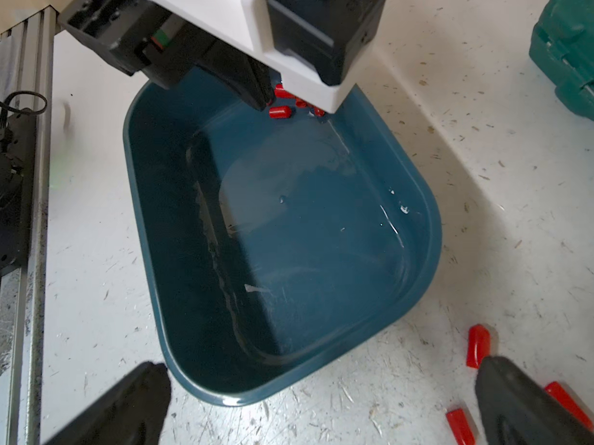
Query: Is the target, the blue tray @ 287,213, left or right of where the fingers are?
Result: left
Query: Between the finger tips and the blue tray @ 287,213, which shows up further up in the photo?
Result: the blue tray @ 287,213
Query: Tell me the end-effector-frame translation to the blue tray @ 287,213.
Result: 0.024 metres left, 0.038 metres down, 0.163 metres forward
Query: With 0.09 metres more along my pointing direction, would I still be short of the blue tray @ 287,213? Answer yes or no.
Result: yes
